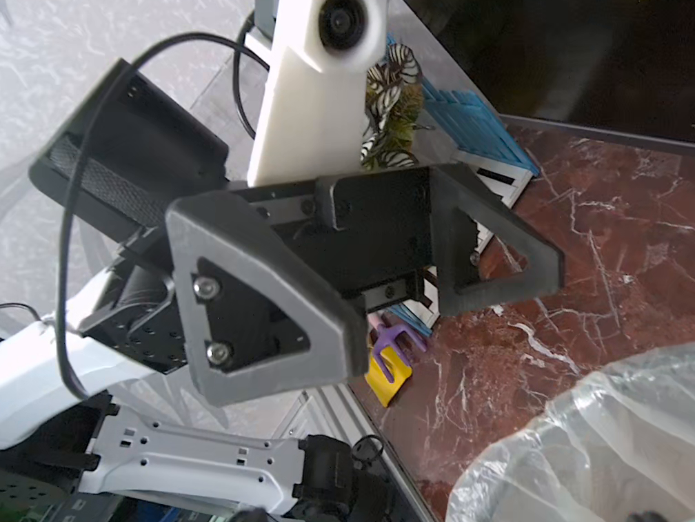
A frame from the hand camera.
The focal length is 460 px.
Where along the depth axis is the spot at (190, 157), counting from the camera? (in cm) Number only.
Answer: 23.8
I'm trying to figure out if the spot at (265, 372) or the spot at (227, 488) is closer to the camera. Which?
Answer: spot at (265, 372)
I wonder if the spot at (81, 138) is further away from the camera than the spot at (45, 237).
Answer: no
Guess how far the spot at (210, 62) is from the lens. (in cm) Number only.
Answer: 70.0
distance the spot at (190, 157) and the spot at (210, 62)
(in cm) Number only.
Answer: 51.9
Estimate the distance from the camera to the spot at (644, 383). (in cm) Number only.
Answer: 17.7
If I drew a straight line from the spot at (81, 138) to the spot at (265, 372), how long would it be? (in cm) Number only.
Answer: 13.6
